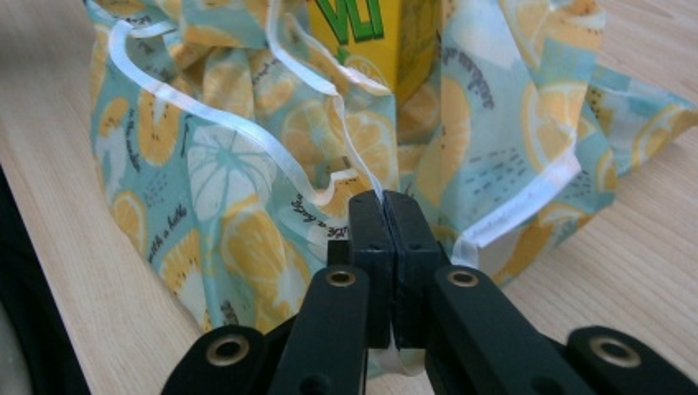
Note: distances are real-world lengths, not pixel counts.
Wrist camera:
measured distance the spot at (78, 97) to the spot at (402, 50): 23.1cm
closest to lens, the spot at (18, 120) or the spot at (247, 239): The spot at (247, 239)
the spot at (402, 50) depth: 18.6cm
the spot at (18, 120) / the spot at (247, 239) distance: 23.0cm
the spot at (568, 265) depth value: 17.1cm
line length the spot at (45, 116) to the spot at (249, 183): 20.9cm
less depth (the spot at (45, 116) vs the spot at (249, 183)): The spot at (249, 183)
the spot at (78, 97) range from camera: 25.3cm
